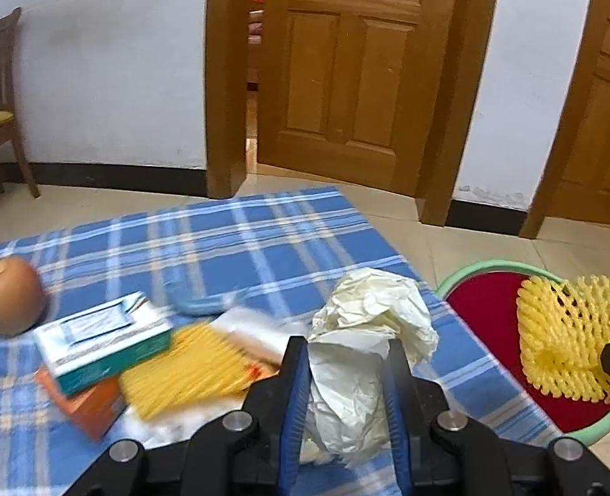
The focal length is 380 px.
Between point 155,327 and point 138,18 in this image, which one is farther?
point 138,18

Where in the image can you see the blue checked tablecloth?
[43, 472]

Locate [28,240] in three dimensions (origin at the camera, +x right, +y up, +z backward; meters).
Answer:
(-0.348, 0.010, -0.387)

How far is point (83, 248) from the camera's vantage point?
1.263 feet

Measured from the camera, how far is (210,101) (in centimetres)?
132.9

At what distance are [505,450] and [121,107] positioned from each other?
167.9 cm

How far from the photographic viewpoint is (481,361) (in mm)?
288

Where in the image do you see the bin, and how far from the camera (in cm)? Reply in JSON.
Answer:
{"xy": [485, 312], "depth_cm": 44.0}

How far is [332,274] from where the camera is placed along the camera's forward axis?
376 mm

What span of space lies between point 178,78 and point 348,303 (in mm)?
1436

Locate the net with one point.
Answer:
[573, 337]

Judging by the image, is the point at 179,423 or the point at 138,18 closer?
the point at 179,423

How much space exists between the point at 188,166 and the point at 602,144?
1.915 m

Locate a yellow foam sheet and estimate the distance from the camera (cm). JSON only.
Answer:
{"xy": [192, 373], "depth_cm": 21.5}

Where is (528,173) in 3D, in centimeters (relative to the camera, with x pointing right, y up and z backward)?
(87.5, 30.0, -130.5)

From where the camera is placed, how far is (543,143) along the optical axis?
122.2cm

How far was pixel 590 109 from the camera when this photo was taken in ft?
4.241

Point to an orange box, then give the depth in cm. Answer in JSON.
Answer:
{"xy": [89, 404], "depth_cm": 20.1}

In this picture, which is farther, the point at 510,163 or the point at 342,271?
the point at 510,163

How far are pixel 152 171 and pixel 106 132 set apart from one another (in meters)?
0.283

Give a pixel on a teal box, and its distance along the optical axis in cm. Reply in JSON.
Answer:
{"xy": [102, 342], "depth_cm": 21.3}

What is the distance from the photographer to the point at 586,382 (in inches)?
5.74

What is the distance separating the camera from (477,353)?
0.296 metres
